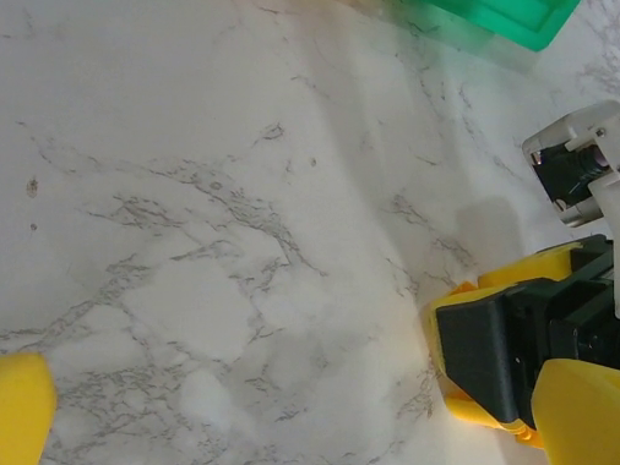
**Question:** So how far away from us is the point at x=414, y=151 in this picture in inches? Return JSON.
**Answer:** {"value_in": 11.7}

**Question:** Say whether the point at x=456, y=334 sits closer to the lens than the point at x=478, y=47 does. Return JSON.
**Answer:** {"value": true}

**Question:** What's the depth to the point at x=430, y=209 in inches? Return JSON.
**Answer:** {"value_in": 11.6}

